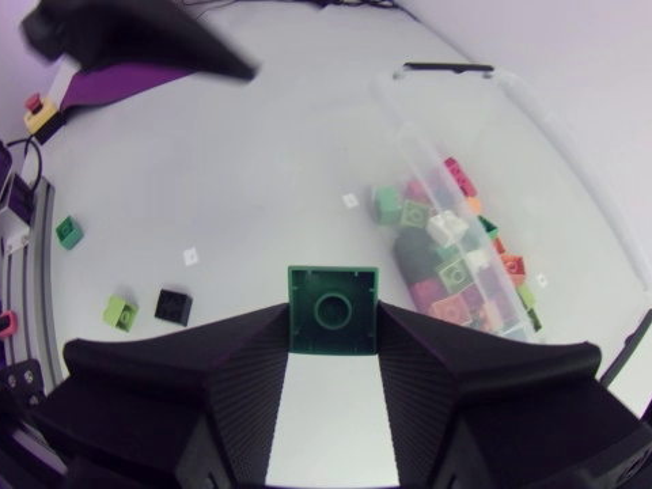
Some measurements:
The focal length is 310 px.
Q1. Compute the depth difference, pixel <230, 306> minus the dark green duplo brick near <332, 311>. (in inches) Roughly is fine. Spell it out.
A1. eight inches

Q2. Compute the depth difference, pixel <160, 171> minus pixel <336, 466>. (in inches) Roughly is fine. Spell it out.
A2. five inches

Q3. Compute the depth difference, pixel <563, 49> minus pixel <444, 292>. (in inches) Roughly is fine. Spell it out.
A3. five inches

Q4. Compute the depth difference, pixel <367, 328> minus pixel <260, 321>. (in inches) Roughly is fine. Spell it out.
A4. one inch

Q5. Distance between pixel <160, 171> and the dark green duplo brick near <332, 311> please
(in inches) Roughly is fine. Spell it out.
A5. fifteen inches

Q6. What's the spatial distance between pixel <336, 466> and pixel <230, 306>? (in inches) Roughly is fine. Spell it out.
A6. eight inches

